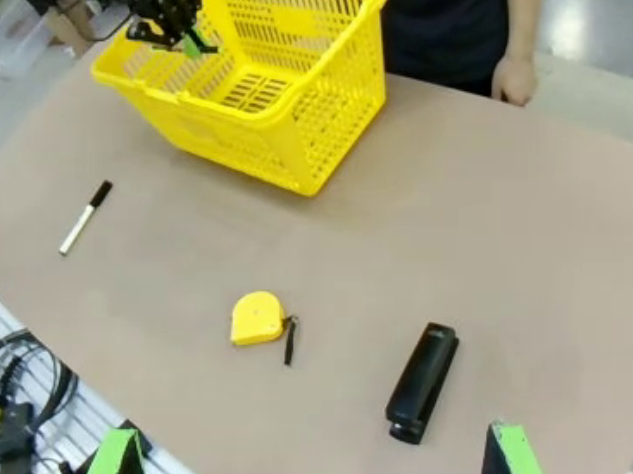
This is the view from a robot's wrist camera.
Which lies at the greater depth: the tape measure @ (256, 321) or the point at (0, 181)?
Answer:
The point at (0, 181)
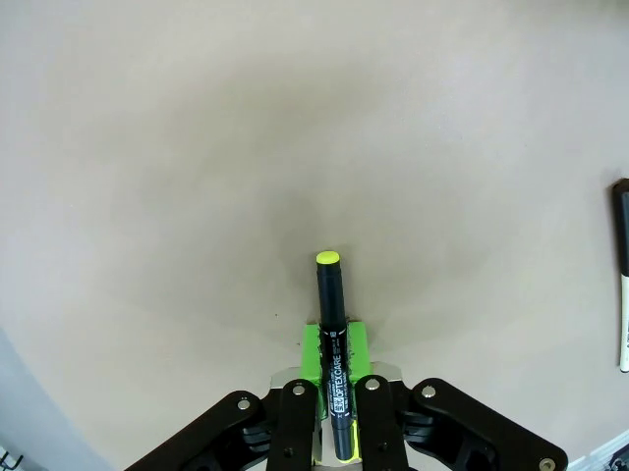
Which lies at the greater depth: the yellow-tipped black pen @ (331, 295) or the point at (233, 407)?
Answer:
The yellow-tipped black pen @ (331, 295)
